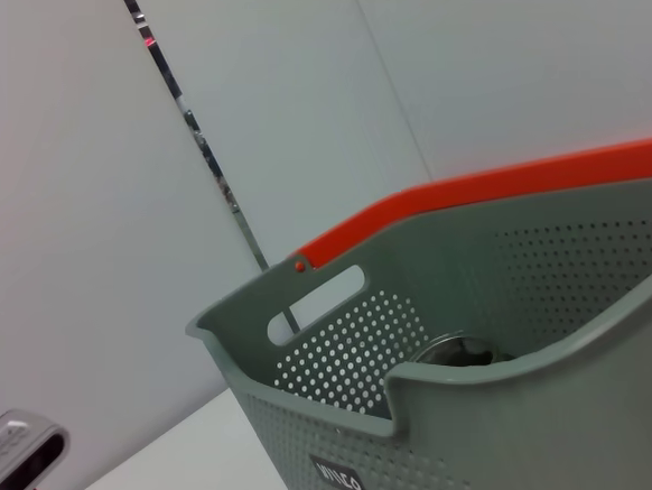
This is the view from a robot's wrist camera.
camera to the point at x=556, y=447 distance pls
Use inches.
about 10.3 in
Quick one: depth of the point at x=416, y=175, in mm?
about 659 mm
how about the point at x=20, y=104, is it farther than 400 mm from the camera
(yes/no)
yes
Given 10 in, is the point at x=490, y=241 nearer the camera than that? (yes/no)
no
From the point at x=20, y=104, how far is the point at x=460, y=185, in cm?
about 57.1 cm
